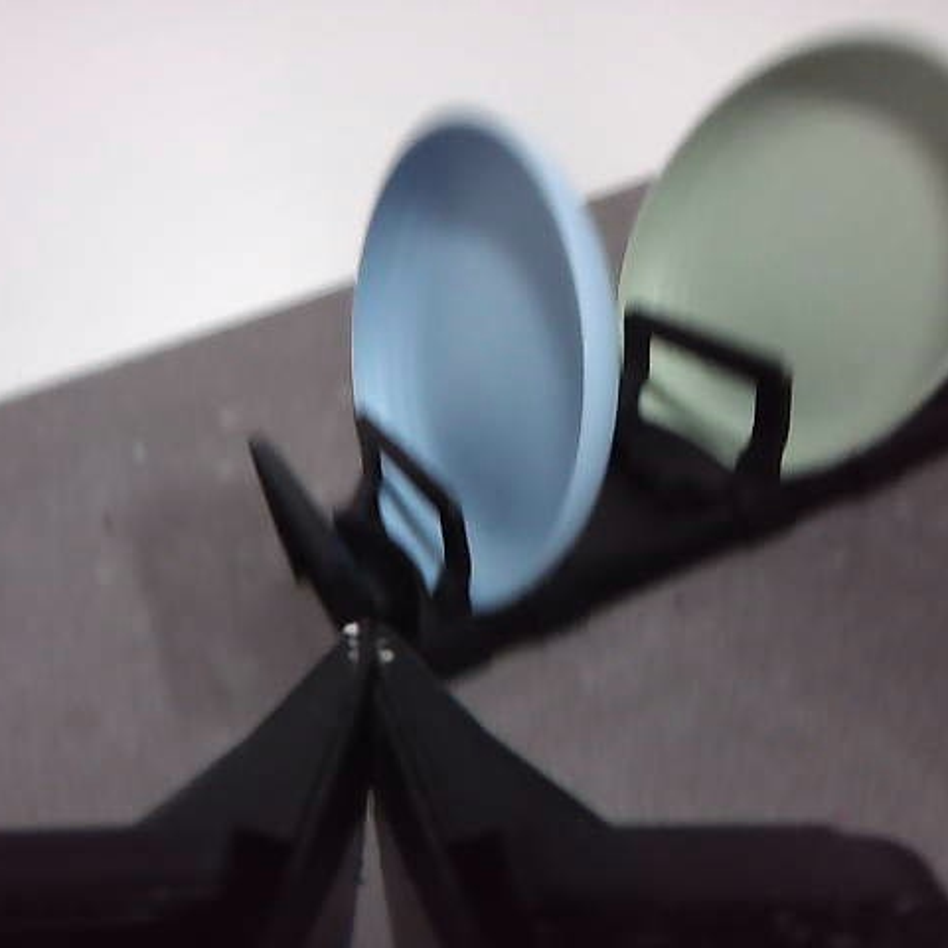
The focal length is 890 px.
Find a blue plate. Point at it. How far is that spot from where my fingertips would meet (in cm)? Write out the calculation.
Where the fingertips would meet: pixel (368, 656), depth ~ 13.3 cm
Blue plate: pixel (486, 356), depth ~ 38.4 cm
Forward = object depth - fingertip depth = 38.4 - 13.3 = 25.1 cm
Right of the fingertips ~ 5.1 cm
Down from the fingertips ~ -7.8 cm
Straight-line distance = sqrt(forward**2 + right**2 + down**2) = sqrt(25.1**2 + 5.1**2 + (-7.8)**2) = 26.8 cm
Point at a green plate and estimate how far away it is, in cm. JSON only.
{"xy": [812, 226], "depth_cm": 41.3}
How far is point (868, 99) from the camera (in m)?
0.393
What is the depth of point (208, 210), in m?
0.740
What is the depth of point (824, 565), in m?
0.368
